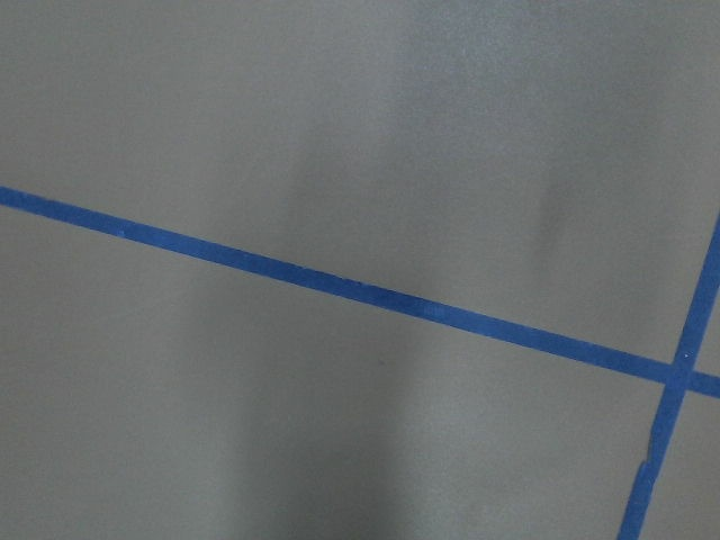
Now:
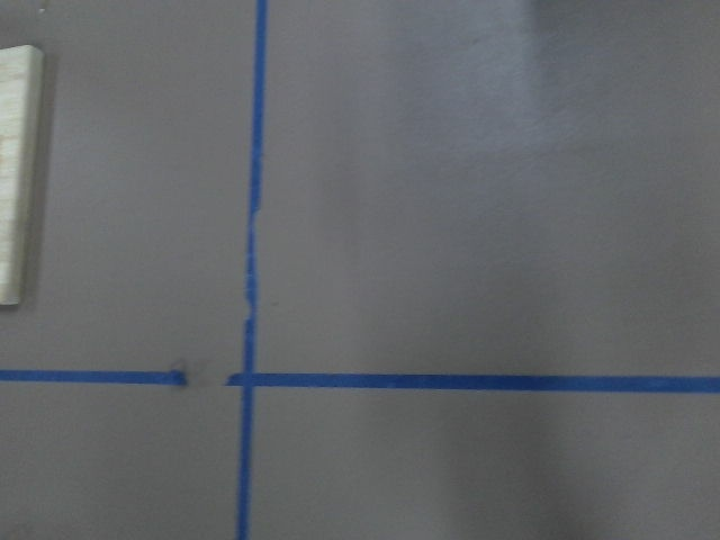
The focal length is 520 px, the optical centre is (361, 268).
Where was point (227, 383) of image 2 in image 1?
out of view
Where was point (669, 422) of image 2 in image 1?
[431, 358]
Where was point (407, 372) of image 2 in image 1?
[145, 223]
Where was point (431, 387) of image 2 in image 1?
[170, 249]
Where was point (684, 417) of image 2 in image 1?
[449, 357]
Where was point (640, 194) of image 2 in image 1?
[495, 71]
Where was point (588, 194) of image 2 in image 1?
[434, 52]
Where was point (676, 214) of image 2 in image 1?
[527, 111]
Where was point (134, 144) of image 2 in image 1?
out of view
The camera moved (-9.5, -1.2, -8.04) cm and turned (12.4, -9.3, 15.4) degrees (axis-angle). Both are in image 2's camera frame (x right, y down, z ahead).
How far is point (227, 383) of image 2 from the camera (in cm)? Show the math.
In image 1: out of view, so can't triangulate
Estimated depth: about 40.2 cm
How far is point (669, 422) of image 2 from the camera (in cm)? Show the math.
In image 1: (431, 358)
Lens distortion: small
With the camera's turn undone = (431, 358) rotated by (-12.4, 9.3, -15.4) degrees = (566, 449)
Disparity in x = 566 - 669 = -103 px
Pixels from centre = 566 - 361 = 205 px
Depth = (focal length * move right - pixels from centre * move ahead) / disparity = (520 * (-9.5) - 205 * (-8.04)) / (-103) = (-4940 - (-1648.2)) / (-103) = -3291.8 / (-103) = 32.0 cm
